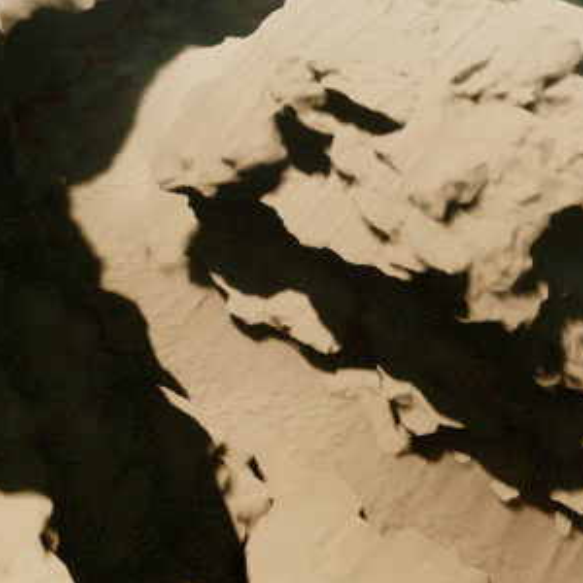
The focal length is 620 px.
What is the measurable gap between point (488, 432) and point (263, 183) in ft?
32.5

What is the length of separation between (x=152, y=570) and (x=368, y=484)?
7585 mm

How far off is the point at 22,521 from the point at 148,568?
288cm

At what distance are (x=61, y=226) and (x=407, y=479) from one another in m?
15.2

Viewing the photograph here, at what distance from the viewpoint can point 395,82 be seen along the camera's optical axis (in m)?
18.8

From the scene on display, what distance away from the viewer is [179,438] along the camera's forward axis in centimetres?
1315

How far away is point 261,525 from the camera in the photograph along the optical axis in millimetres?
13334

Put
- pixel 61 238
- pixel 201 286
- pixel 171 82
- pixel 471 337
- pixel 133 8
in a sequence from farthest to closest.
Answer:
pixel 133 8 → pixel 171 82 → pixel 61 238 → pixel 201 286 → pixel 471 337

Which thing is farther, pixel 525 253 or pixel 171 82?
pixel 171 82

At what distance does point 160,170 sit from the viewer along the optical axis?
2036cm

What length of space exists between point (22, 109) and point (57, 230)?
23.6 ft

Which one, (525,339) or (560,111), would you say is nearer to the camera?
(525,339)

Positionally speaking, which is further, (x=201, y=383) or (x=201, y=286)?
(x=201, y=286)

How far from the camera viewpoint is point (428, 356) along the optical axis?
18.4 meters

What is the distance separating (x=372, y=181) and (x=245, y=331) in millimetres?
6042

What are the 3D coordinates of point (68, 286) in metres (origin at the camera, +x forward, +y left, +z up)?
(14.95, 5.45, 0.11)

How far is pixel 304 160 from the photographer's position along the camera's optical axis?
19450 mm

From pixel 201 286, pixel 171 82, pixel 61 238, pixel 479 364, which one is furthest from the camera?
pixel 171 82

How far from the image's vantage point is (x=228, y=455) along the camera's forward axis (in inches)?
581

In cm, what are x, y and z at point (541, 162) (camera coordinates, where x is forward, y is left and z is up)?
(1782, -700, 363)

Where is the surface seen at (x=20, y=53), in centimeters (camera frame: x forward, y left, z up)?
(2475, 1099, 961)

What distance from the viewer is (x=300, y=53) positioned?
63.9 ft

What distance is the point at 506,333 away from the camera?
16.6m
